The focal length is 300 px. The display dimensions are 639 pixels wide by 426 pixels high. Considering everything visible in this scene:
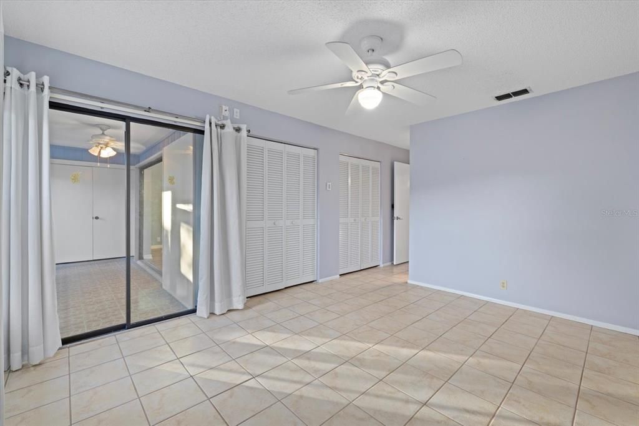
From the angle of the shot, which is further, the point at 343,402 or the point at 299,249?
the point at 299,249

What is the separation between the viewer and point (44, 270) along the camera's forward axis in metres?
2.39

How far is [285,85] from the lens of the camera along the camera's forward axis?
3.20m

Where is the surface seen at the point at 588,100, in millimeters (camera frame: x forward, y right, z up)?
(3168, 2810, 1178)

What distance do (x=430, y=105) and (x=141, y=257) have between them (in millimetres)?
3952

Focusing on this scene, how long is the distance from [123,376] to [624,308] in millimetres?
4490

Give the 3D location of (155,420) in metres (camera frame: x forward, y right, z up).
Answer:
(1.79, -0.97, -1.23)

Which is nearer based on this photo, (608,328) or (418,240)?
(608,328)

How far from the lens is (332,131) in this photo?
486 centimetres

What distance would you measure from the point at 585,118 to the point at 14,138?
17.0ft

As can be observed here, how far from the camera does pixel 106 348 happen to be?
8.45 ft

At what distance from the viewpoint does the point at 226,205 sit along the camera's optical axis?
11.2 feet

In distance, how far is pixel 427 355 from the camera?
2500 millimetres

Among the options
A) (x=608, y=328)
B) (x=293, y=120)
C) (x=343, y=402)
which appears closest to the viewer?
(x=343, y=402)

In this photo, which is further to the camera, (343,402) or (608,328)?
(608,328)

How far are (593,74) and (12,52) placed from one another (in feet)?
16.7

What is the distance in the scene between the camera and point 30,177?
2.33 meters

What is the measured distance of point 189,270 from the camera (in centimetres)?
362

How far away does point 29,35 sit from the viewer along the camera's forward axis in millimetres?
2342

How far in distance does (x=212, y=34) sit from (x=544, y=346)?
3815mm

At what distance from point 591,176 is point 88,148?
5.44 m

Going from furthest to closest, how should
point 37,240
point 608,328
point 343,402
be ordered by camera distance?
point 608,328
point 37,240
point 343,402

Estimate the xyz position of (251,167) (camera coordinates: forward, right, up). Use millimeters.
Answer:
(3906, -881, 584)
